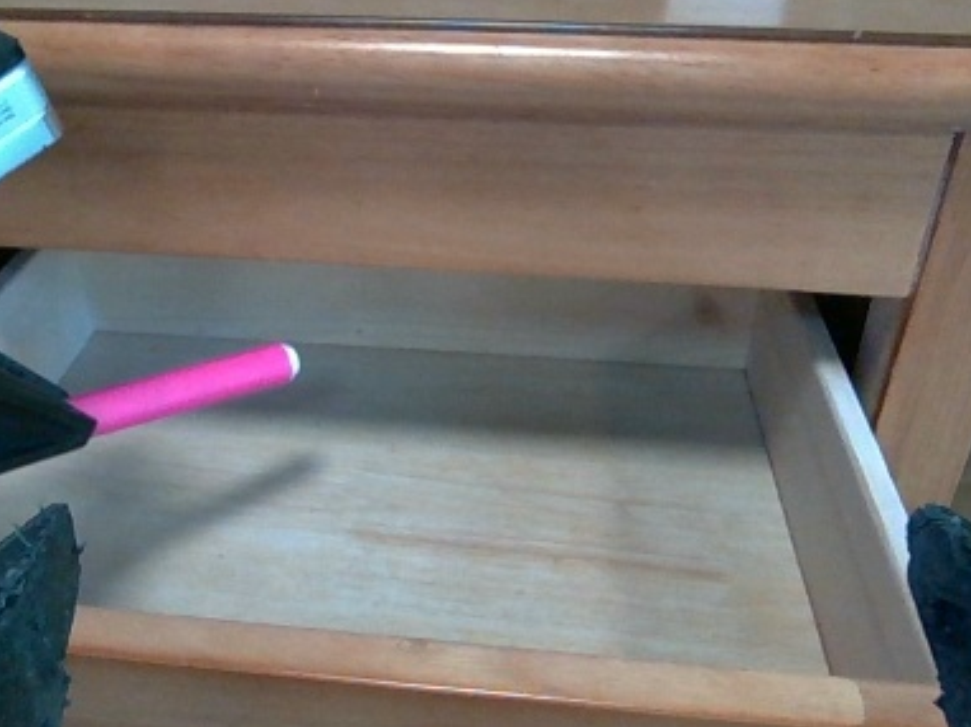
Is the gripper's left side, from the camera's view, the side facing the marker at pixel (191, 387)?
yes
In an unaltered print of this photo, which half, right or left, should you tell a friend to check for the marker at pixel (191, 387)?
left
